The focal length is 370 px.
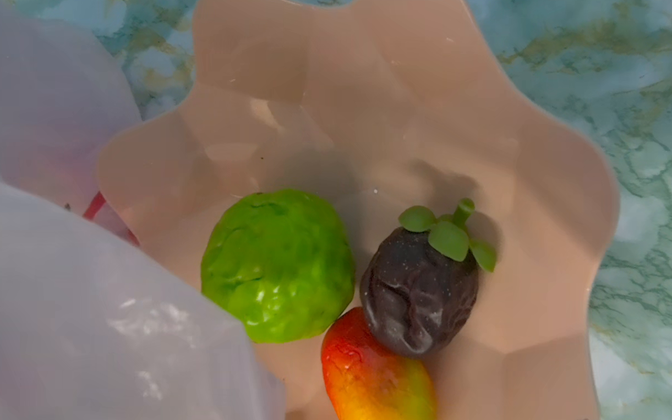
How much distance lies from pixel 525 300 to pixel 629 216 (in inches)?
2.72

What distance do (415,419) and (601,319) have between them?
10.7cm

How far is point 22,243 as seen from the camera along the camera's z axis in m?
0.104

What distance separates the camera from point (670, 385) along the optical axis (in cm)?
14.6

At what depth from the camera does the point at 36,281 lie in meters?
0.105

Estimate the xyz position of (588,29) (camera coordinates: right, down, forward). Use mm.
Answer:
(124, -85, 162)

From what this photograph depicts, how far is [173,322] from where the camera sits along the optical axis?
0.355 ft

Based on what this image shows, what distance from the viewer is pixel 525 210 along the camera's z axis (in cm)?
15.0

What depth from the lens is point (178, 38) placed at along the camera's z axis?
290 mm

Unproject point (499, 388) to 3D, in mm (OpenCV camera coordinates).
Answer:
(79, 82, 161)

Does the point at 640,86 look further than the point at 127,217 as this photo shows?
No

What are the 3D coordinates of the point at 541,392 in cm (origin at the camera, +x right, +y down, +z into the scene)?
(8.7, 7.4, 13.8)

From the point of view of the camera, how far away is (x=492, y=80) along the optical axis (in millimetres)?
139

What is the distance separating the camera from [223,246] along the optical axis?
18.8cm

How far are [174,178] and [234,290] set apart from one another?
3.13 inches

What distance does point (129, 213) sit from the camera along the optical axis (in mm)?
228

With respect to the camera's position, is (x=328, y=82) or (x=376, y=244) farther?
(x=376, y=244)

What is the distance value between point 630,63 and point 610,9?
0.027 meters

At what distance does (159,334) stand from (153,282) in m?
0.013

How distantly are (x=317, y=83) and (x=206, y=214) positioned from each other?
97mm

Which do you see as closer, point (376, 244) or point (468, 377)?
point (468, 377)
